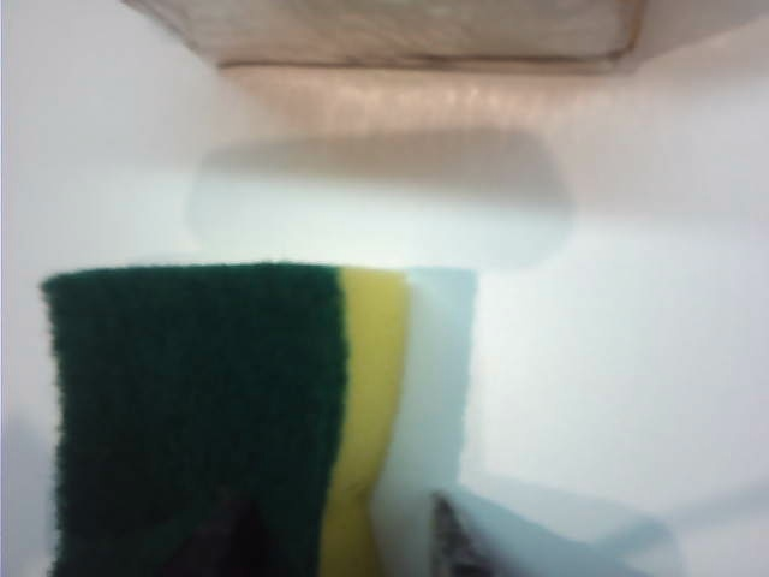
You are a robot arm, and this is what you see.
Along the gripper's pointing direction, the sponge lies ahead of the fingertips by 0.8 centimeters.
In the gripper frame, the vertical correction needed to align with the sponge is 1.3 centimeters up.
The lateral move that lines the hand up with the sponge is 2.4 centimeters left.
